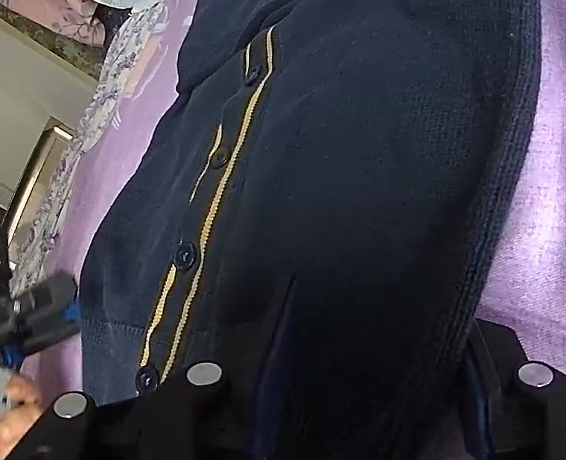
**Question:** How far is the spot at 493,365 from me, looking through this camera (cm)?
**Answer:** 7.8cm or so.

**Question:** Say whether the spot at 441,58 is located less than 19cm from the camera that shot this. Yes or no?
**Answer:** Yes

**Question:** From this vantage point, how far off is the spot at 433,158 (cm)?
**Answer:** I'd say 12.5cm.

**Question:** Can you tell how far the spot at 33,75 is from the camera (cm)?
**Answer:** 166.1cm, roughly.

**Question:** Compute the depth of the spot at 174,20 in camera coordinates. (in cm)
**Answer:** 64.4cm.

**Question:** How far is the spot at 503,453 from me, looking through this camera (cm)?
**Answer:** Roughly 6.2cm from the viewpoint.

